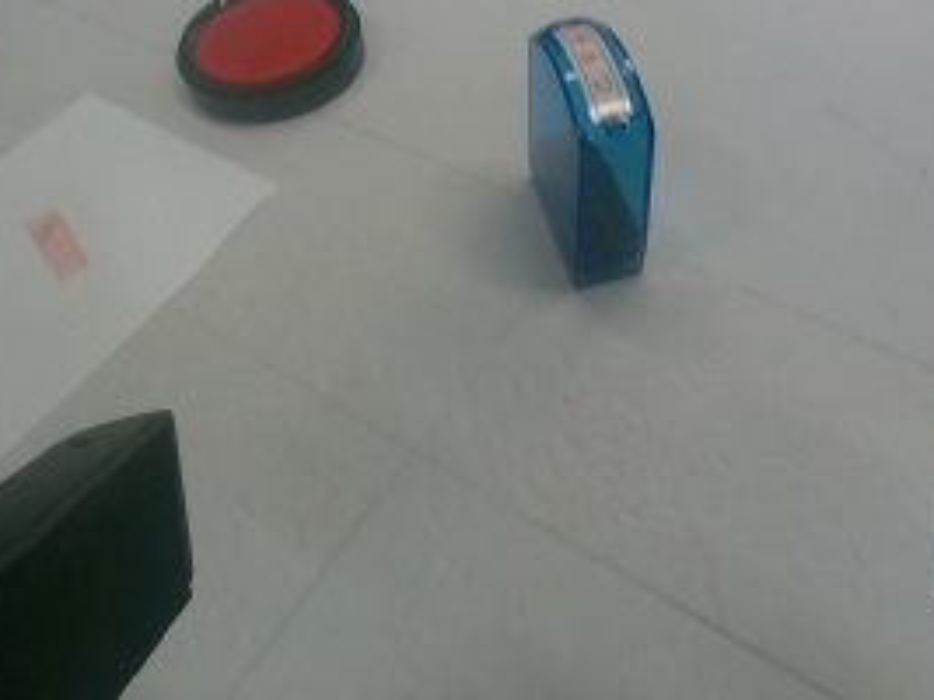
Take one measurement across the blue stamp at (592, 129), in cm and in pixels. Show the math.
Real size ≈ 6.9 cm
Edge pixels: (592, 22), (592, 285)
Size in the image = 285 - 22 = 263 px
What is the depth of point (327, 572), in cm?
18.8
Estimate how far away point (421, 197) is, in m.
0.249
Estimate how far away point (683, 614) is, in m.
0.175
